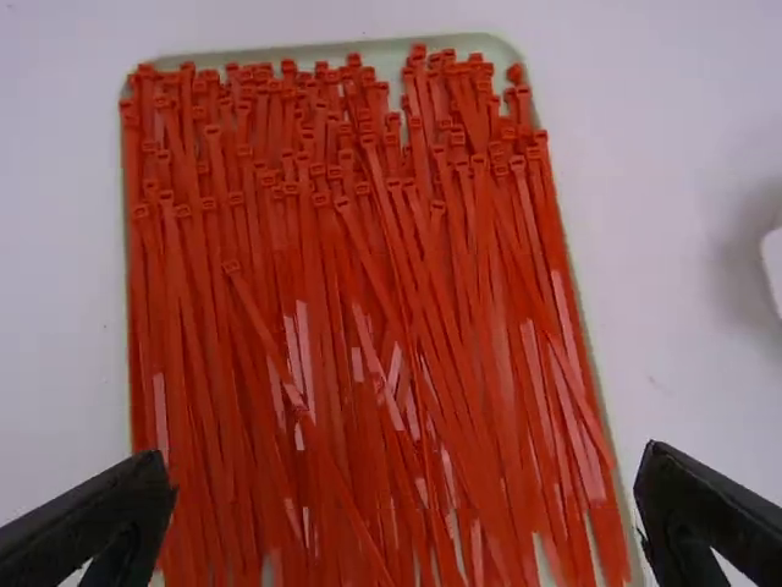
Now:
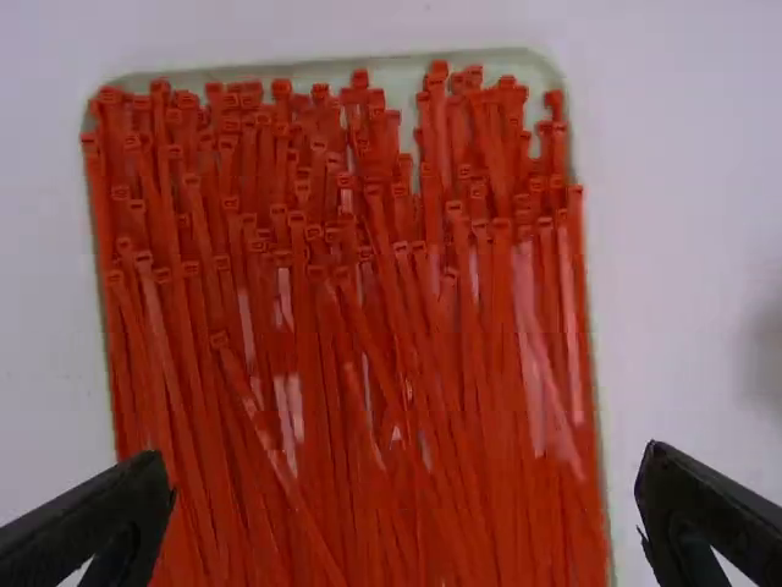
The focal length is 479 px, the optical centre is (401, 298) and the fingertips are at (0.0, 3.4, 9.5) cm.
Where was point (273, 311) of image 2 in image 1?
[281, 236]
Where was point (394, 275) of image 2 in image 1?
[389, 205]
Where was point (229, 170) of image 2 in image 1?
[244, 126]
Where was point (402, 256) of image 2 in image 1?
[395, 190]
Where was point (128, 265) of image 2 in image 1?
[153, 203]
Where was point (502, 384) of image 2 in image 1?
[493, 299]
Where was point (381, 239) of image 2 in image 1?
[376, 176]
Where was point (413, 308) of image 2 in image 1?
[407, 233]
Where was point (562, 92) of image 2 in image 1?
[522, 66]
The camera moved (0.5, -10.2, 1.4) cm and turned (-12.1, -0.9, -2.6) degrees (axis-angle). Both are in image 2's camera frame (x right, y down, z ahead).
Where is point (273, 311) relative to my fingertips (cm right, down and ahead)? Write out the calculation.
Match in image 1: (281, 236)
Lens distortion: small
With the camera's turn undone = (281, 236) rotated by (12.1, 0.9, 2.6) degrees = (288, 123)
Shift in y = 123 − 311 = -188 px
Pixels from centre = 123 − 298 = -175 px
Depth = (focal length × move down − pixels from centre × move ahead) ÷ shift = (479 × (-10.2) − (-175) × 1.4) ÷ (-188) = (-4885.8 − (-245)) ÷ (-188) = -4640.8 ÷ (-188) = 24.7 cm
Right of the camera = (x − centre x) × depth ÷ focal length = (273 − 401) × 24.7 ÷ 479 = -6.6 cm
Down from the camera = (y − centre y) × depth ÷ focal length = (311 − 298) × 24.7 ÷ 479 = 0.7 cm
From the fingertips = (right, down, depth) − fingertips = (-6.6, 0.7, 24.7) − (0.0, 3.4, 9.5) = (-6.6, -2.7, 15.2) cm
Is that point where the fingertips would close? no
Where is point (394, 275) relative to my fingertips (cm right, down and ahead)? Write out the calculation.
Match in image 1: (389, 205)
Lens distortion: small
With the camera's turn undone = (389, 205) rotated by (12.1, 0.9, 2.6) degrees = (403, 94)
Shift in y = 94 − 275 = -181 px
Pixels from centre = 94 − 298 = -204 px
Depth = (focal length × move down − pixels from centre × move ahead) ÷ shift = (479 × (-10.2) − (-204) × 1.4) ÷ (-181) = (-4885.8 − (-285.6)) ÷ (-181) = -4600.2 ÷ (-181) = 25.4 cm
Right of the camera = (x − centre x) × depth ÷ focal length = (394 − 401) × 25.4 ÷ 479 = -0.4 cm
Down from the camera = (y − centre y) × depth ÷ focal length = (275 − 298) × 25.4 ÷ 479 = -1.2 cm
From the fingertips = (right, down, depth) − fingertips = (-0.4, -1.2, 25.4) − (0.0, 3.4, 9.5) = (-0.4, -4.6, 15.9) cm
Is that point where the fingertips would close? no
